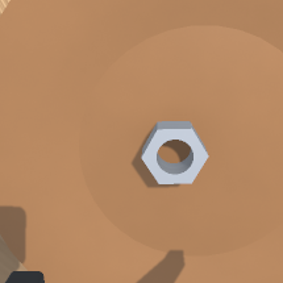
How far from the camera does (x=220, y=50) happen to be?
19.9 centimetres

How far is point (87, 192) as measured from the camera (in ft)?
0.747

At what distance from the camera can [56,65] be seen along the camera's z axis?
0.650ft

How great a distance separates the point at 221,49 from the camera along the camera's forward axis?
19.8cm

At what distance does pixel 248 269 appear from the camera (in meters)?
0.235

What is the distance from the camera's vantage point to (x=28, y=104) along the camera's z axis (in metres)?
0.203

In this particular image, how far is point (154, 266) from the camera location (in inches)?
9.40

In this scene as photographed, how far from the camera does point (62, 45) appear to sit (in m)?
0.194
